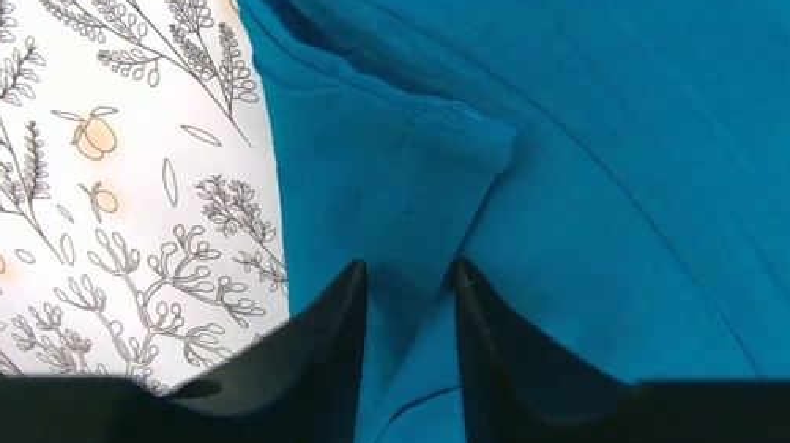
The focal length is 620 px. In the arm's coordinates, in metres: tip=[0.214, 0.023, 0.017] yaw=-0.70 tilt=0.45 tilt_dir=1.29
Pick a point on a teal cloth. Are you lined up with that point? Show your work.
Teal cloth: at (592, 52)
Spot straight below the gripper: (411, 266)
Error right in the image ≈ 0.036 m
Error up in the image ≈ 0.053 m
Image right, in the arm's axes = (cos(yaw), sin(yaw)) = (cos(-0.70), sin(-0.70)) = (0.765, -0.644)
Image up, in the arm's axes = (-sin(yaw), cos(yaw)) = (0.644, 0.765)
Move = error right · image right + error up · image up = 0.036 · (0.765, -0.644) + 0.053 · (0.644, 0.765) = (0.062, 0.017) m
Goal = tip + move = (0.214, 0.023) + (0.062, 0.017) = (0.276, 0.040) m
Distance to move = √(0.062² + 0.017²) = 0.064 m
Lined up (within 0.02 m)? 0.064 ≥ 0.02, so no
